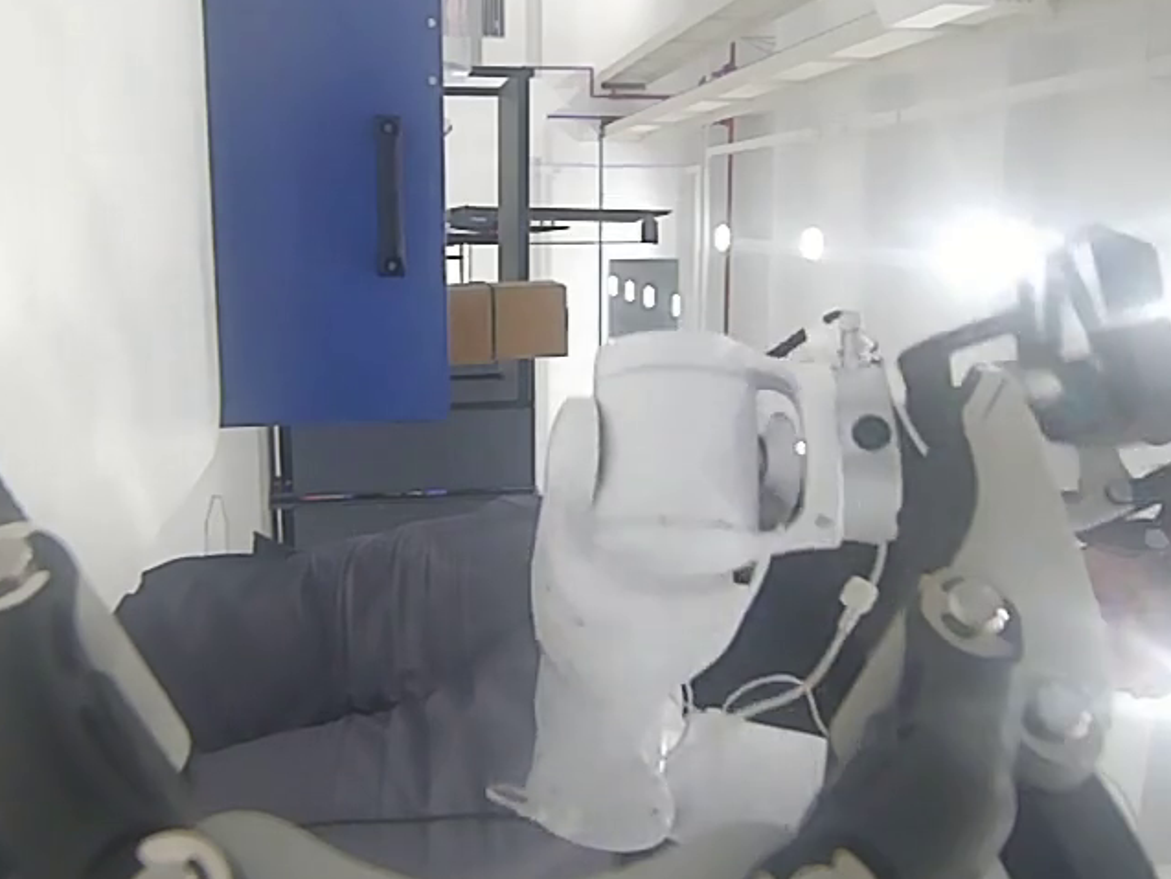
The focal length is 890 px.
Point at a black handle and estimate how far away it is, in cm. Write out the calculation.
Position in the image: (383, 125)
Edges: (389, 114), (391, 276)
Size in pixels = √((391 - 389)² + (276 - 114)²) = 162 px
True size ≈ 13.7 cm
Distance from the camera = focal length · true size / size in pixels = 890 · 13.7 / 162 = 75.3 cm
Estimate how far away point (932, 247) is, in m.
6.246
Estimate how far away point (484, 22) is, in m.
7.197
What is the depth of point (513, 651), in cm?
89.5
